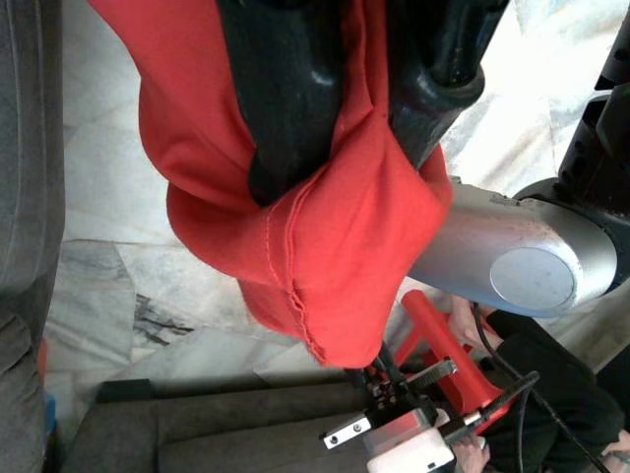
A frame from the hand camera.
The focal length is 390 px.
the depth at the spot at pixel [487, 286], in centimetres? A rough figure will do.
29 cm
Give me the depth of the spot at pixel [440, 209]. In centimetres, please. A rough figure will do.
8 cm
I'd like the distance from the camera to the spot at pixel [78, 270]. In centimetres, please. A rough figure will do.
88 cm
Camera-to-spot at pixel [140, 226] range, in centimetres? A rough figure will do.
88 cm
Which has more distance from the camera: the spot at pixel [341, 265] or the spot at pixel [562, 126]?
the spot at pixel [562, 126]
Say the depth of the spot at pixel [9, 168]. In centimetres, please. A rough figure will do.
35 cm
